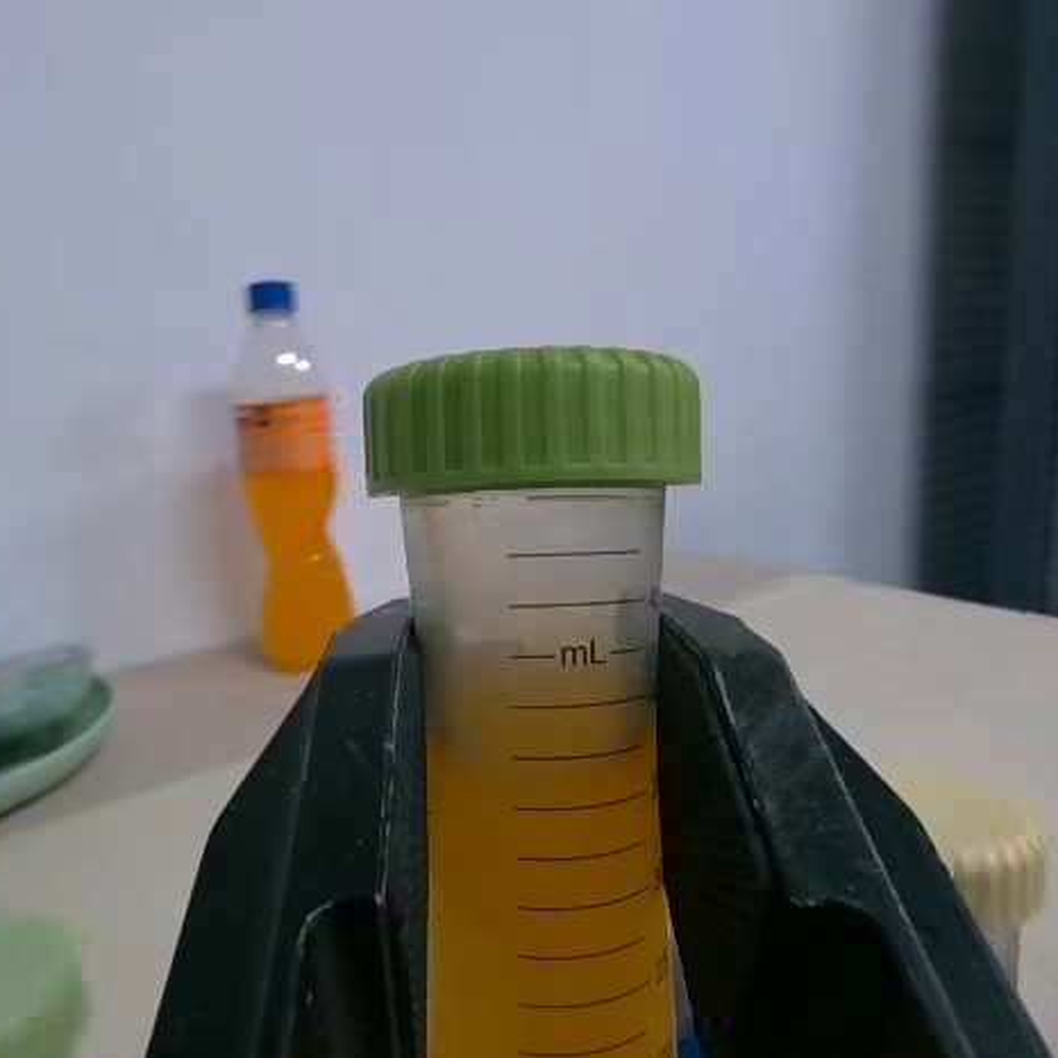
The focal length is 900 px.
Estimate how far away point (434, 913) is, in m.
0.094
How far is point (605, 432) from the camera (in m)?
0.080
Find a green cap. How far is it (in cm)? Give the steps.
Location: (507, 418)
Edge pixels: (367, 424), (698, 412)
Apparent size = sqrt((698 - 367)^2 + (424 - 412)^2) = 331 px
Physical size: about 3.2 cm
Depth = focal length * physical size / apparent size = 900 * 3.2 / 331 = 8.7 cm
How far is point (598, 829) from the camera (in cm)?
8.8
